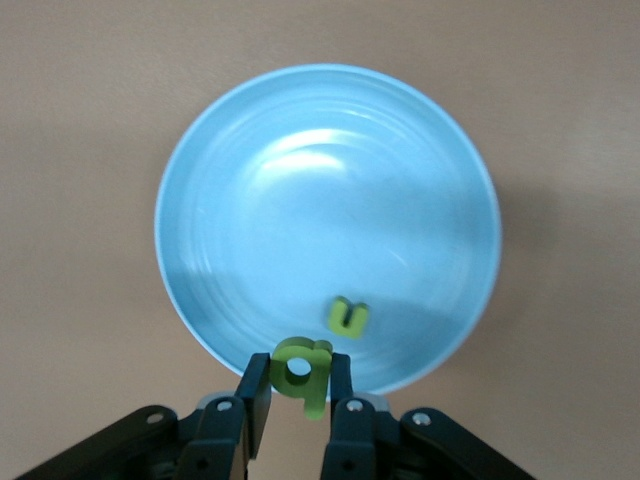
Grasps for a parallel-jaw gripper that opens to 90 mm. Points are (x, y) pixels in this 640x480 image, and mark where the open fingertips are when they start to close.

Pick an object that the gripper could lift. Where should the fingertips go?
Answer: [[335, 347], [364, 285]]

